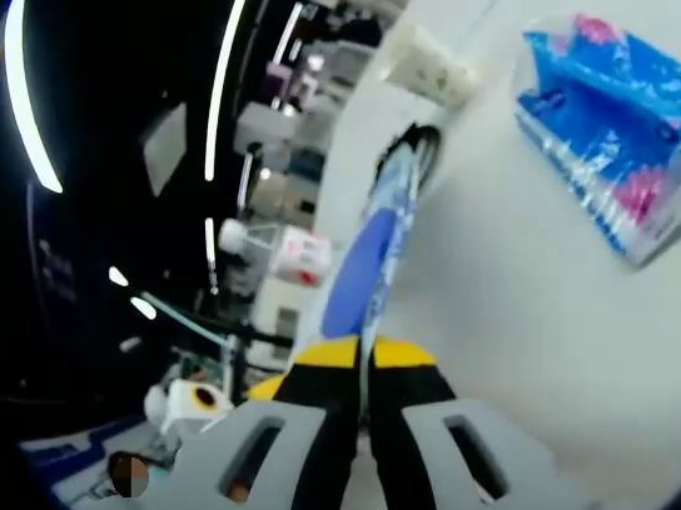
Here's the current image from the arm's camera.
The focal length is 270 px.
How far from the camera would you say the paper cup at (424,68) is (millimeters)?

205 millimeters

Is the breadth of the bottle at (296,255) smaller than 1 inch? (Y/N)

N

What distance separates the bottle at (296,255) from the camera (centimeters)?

25.4 centimeters

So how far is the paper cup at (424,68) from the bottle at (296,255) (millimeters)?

215 millimeters

